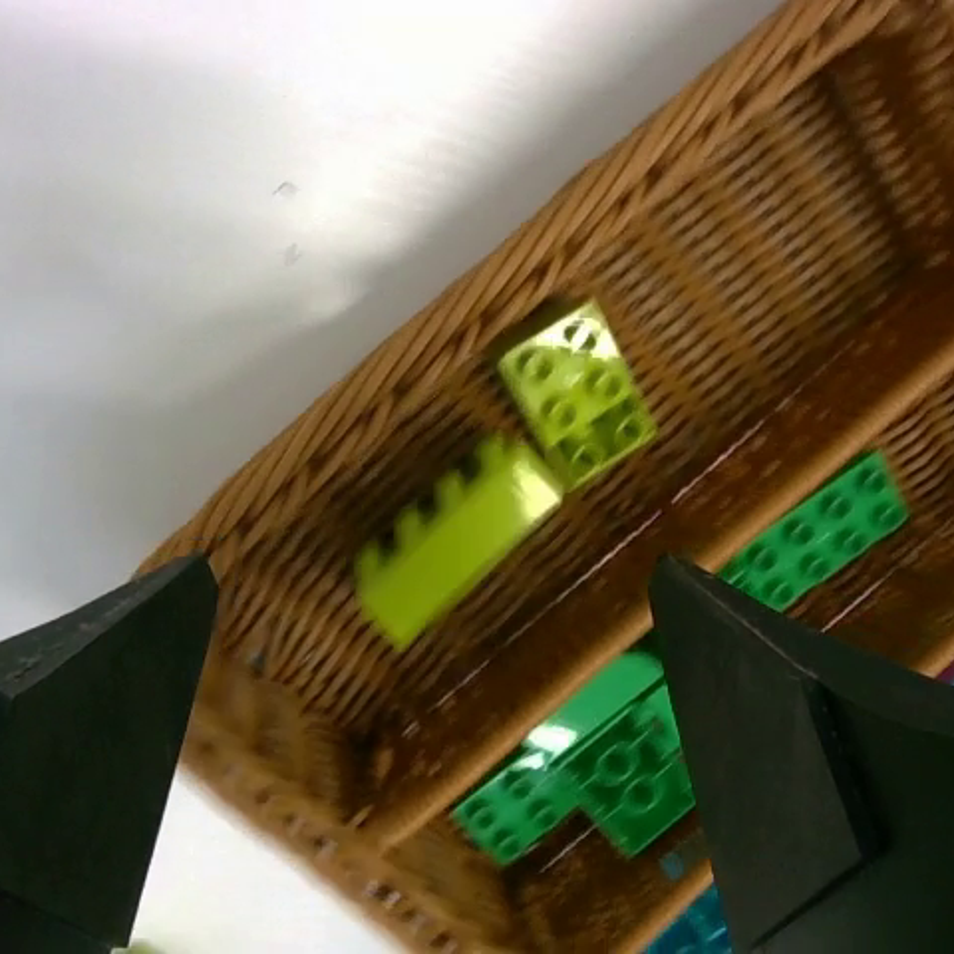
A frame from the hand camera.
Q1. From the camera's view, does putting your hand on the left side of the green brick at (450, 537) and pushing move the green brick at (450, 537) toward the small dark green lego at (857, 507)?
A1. yes

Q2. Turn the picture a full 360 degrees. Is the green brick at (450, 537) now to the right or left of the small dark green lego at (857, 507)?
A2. left

